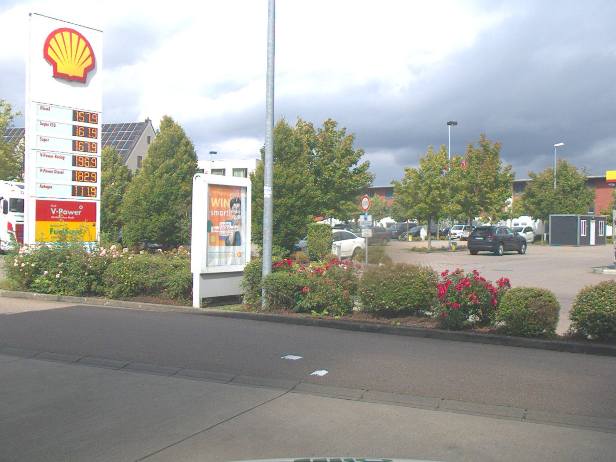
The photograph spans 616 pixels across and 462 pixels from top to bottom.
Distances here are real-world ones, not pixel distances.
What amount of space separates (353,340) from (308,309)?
2.99m

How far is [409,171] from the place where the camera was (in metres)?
41.2

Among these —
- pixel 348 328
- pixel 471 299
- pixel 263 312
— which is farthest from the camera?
pixel 263 312

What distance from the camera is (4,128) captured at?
5930cm

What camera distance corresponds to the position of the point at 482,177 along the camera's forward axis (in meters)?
41.6

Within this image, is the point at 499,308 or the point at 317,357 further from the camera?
the point at 499,308

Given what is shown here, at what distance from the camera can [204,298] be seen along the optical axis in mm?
13703

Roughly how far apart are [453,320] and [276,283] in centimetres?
355

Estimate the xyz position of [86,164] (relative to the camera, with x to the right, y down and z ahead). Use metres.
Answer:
(-6.30, -1.80, 17.71)

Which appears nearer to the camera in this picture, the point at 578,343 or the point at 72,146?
the point at 578,343

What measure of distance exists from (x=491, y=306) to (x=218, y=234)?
6.11 metres

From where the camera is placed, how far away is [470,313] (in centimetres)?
948

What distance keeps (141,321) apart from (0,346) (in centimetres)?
273

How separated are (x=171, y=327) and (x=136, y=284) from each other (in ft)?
11.4

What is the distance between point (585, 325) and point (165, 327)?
21.1 feet

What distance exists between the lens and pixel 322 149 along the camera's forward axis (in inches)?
1215

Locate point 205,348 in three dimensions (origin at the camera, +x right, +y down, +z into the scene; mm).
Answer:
(-1384, 1505, 8375)

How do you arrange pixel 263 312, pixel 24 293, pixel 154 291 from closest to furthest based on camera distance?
pixel 263 312 < pixel 154 291 < pixel 24 293

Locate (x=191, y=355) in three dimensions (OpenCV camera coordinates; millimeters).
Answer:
(-1474, 1500, 7879)

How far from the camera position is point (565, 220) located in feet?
163

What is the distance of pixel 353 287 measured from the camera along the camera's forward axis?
35.5 feet

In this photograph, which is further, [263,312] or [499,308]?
[263,312]

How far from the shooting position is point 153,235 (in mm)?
32409
